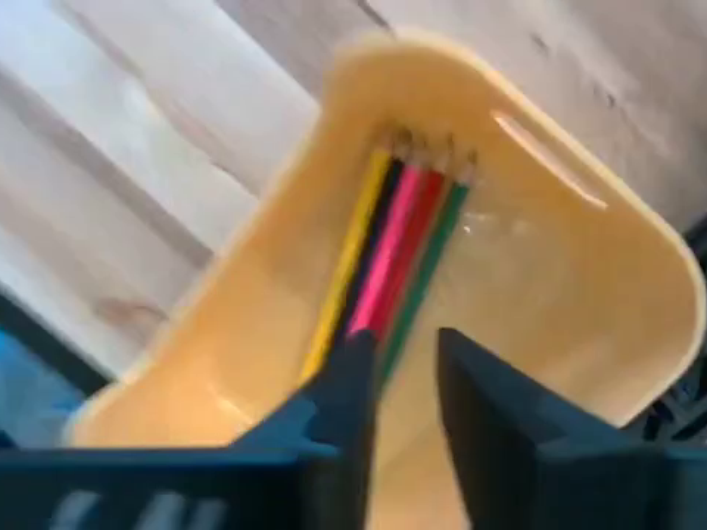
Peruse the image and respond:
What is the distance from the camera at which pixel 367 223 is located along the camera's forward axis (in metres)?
0.21

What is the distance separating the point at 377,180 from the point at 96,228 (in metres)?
0.14

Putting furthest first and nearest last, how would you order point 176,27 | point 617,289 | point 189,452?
point 176,27
point 617,289
point 189,452

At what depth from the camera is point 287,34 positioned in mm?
203

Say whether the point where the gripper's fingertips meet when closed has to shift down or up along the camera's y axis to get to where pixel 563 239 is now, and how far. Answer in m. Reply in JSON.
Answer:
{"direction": "up", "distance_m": 0.030}

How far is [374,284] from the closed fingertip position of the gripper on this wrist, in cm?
10.4

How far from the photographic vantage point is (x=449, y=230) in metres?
0.21

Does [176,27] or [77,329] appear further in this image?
[77,329]

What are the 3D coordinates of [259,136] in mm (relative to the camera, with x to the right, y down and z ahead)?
(-42, -58, 216)

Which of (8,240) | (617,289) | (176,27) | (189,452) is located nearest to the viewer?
(189,452)

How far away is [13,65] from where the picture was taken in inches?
8.56

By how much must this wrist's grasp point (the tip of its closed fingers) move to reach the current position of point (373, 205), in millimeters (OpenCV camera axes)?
(-5, -44, 98)

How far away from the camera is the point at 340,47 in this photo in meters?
0.20

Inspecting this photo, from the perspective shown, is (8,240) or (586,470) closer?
(586,470)

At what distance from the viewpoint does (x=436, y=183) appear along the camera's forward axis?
198 mm

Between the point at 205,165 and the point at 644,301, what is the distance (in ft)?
0.63

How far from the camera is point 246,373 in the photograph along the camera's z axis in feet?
0.81

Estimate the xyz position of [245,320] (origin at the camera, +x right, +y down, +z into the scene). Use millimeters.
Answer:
(-54, 28, 241)

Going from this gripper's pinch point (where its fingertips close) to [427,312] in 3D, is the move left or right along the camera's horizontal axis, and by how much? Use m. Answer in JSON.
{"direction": "right", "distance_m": 0.021}

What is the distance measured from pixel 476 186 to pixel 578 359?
0.280 feet

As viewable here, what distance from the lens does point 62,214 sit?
0.23 meters

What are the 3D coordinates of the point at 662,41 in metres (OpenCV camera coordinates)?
(0.126, -0.091, 0.190)

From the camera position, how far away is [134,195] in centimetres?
22.9

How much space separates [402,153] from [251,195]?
0.07m

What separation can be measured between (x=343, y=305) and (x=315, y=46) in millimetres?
114
